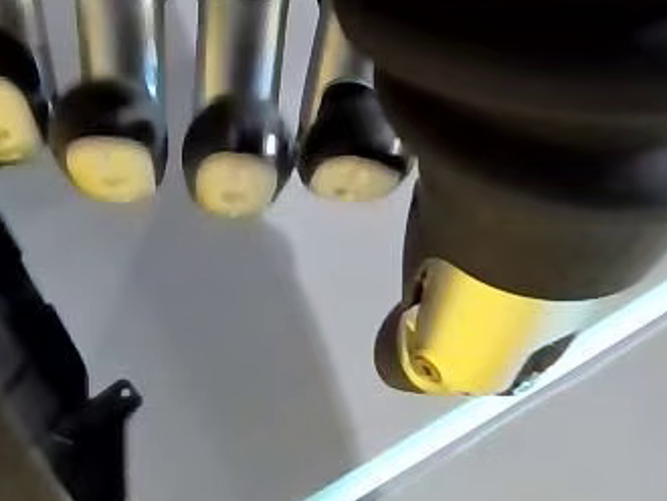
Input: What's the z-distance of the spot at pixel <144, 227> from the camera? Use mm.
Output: It's about 710 mm away.
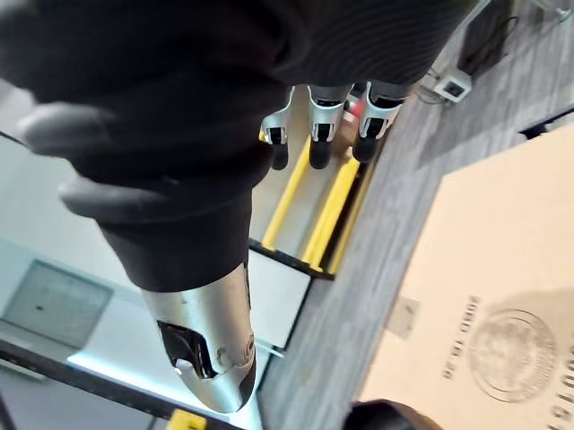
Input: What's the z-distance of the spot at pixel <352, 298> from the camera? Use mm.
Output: It's about 1484 mm away.
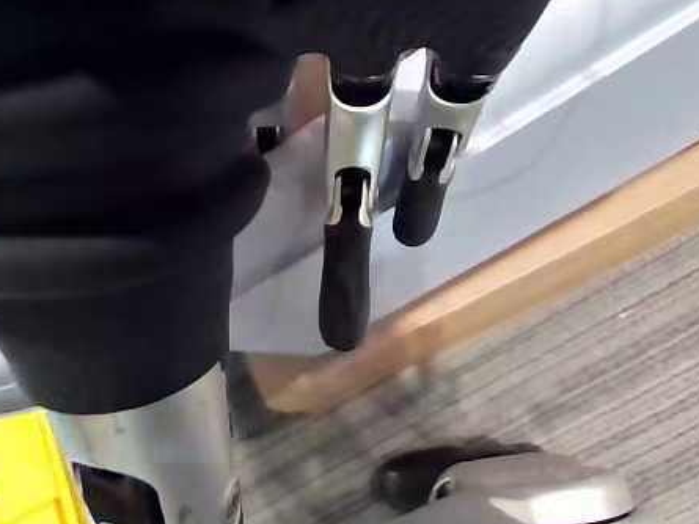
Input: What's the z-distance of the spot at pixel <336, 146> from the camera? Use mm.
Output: It's about 113 mm away.
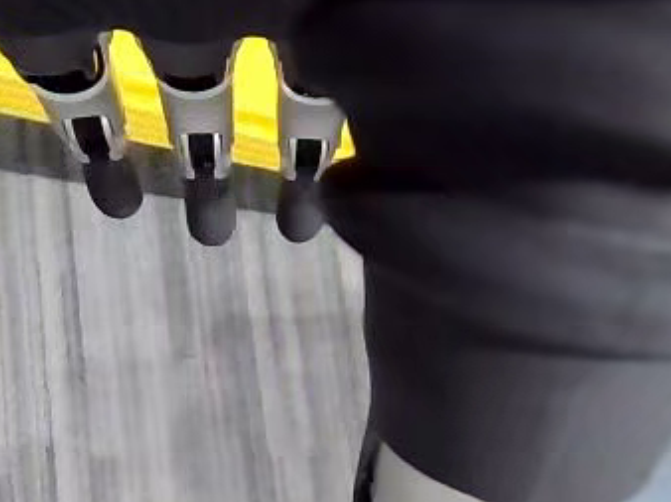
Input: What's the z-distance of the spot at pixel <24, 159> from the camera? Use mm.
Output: It's about 639 mm away.
